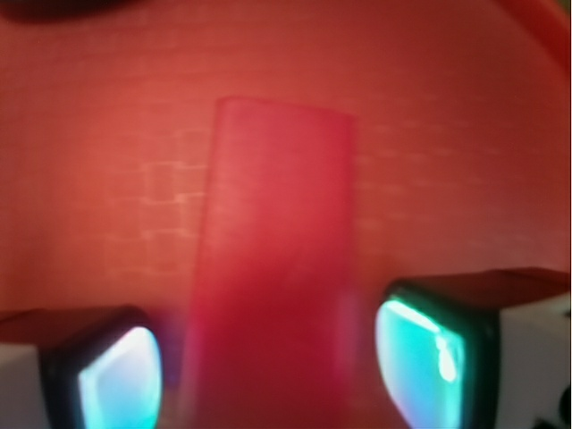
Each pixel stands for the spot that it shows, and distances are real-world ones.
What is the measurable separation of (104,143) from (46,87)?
0.026m

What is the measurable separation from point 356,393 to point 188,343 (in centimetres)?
4.2

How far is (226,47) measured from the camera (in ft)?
0.273

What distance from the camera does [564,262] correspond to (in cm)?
7.9

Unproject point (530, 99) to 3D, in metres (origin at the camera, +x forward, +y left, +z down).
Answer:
(0.088, -0.086, -0.039)

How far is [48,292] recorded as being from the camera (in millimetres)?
68

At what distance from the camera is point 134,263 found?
0.071 metres

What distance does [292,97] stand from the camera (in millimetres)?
81

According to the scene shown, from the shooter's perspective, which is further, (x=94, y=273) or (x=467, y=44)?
(x=467, y=44)

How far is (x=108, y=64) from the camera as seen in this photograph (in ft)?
0.262

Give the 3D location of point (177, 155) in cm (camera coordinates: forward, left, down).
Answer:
(7.6, 2.5, -1.7)

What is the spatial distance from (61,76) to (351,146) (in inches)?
3.31

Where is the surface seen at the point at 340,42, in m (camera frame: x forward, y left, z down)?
(0.086, -0.021, -0.053)

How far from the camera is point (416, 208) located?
78 millimetres

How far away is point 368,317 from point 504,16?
0.119 meters

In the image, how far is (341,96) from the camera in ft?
0.271

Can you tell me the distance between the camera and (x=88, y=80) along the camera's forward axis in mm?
79

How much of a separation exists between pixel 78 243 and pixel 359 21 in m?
0.103

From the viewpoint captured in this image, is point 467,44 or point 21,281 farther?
point 467,44

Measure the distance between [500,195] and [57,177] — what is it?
0.122 m
